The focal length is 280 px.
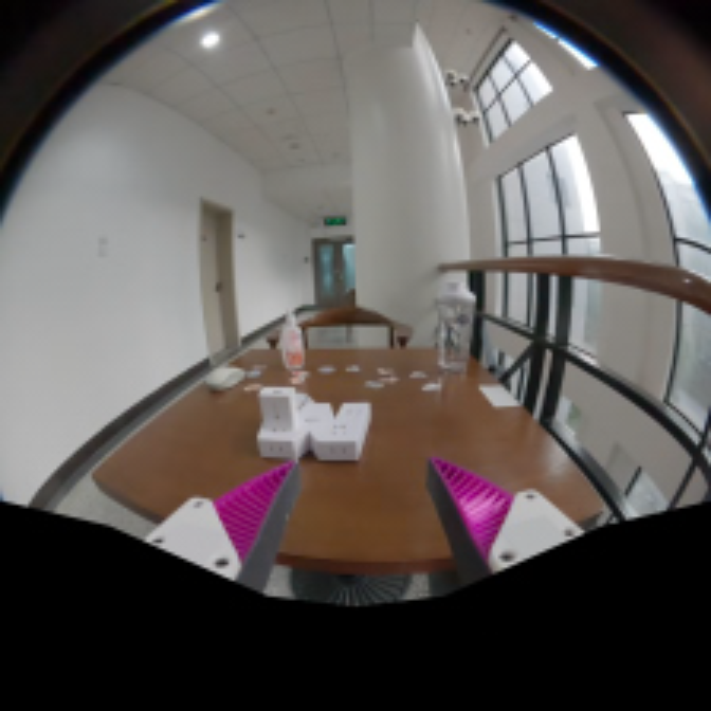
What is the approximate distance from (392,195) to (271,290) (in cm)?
420.8

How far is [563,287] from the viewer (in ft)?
1.62

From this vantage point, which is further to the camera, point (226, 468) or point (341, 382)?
point (341, 382)

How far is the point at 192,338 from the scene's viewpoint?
2776 mm

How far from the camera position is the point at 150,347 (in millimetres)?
2060

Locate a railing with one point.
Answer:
[601, 268]

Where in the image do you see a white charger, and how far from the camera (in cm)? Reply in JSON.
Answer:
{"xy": [280, 407], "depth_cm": 34.2}

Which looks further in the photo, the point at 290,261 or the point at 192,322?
the point at 290,261

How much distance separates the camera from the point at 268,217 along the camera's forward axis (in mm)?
4934

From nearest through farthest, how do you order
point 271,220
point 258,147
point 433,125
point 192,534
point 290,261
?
1. point 192,534
2. point 433,125
3. point 258,147
4. point 271,220
5. point 290,261

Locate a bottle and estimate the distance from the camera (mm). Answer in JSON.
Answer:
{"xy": [293, 338], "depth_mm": 659}

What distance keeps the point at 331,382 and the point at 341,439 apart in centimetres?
27.7

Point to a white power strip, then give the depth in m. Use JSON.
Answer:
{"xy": [338, 423], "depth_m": 0.368}

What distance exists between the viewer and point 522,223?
4779mm

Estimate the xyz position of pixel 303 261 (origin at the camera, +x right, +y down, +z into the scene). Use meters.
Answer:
(-1.468, -2.575, 7.332)

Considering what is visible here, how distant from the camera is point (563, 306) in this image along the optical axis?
0.50 metres

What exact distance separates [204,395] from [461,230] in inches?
70.12

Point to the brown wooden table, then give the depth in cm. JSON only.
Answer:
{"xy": [350, 493], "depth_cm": 28.0}

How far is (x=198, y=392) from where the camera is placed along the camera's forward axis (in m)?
0.55

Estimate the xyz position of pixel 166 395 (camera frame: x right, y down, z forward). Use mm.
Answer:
(-1892, 405, 2279)

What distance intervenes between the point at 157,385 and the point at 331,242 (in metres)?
6.08

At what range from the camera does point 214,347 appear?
3.50 meters
